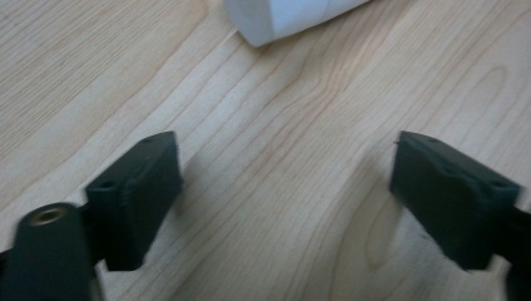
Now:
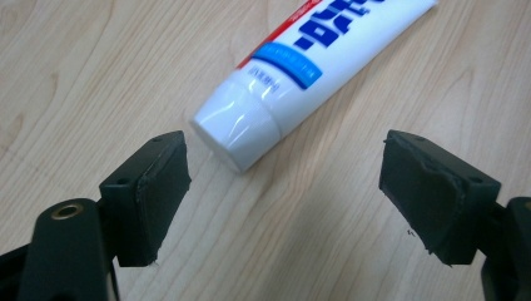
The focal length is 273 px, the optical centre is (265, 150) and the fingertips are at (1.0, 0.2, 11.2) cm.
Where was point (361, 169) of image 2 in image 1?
[409, 80]
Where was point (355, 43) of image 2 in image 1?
out of view
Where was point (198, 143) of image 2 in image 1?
[218, 23]
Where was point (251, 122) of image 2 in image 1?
out of view
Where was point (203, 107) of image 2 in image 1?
out of view
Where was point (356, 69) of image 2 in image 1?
out of view
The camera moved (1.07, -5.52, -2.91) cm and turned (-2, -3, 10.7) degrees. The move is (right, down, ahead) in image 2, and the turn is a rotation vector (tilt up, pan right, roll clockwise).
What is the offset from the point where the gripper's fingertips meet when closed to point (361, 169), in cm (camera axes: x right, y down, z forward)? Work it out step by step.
Same point in image 1: (409, 80)
Lens distortion: small
Without the rotation = (409, 80) rotated by (2, 3, -10.7) degrees = (412, 40)
Parallax in y = 40 - 169 = -129 px
Pixels from centre = 40 - 150 = -110 px
Depth = (focal length × move down - pixels from centre × move ahead) / parallax = (273 × (-5.52) - (-110) × (-2.91)) / (-129) = (-1506.96 - 320.1) / (-129) = -1827.06 / (-129) = 14.2 cm
Right of the camera = (x - centre x) × depth / focal length = (361 - 265) × 14.2 / 273 = 5.0 cm
Down from the camera = (y - centre y) × depth / focal length = (169 - 150) × 14.2 / 273 = 1.0 cm
From the fingertips = (right, down, depth) - fingertips = (5.0, 1.0, 14.2) - (1.0, 0.2, 11.2) = (4.0, 0.8, 3.0) cm
Between the fingers? no
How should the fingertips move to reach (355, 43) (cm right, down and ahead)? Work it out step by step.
Same point in image 1: out of view, so can't triangulate
Estimated depth ≈ 13.5 cm
Right of the camera = (x - centre x) × depth / focal length = (355 - 265) × 13.5 / 273 = 4.5 cm
Down from the camera = (y - centre y) × depth / focal length = (43 - 150) × 13.5 / 273 = -5.3 cm
From the fingertips = (right, down, depth) - fingertips = (4.5, -5.3, 13.5) - (1.0, 0.2, 11.2) = (3.5, -5.5, 2.3) cm
Between the fingers? no
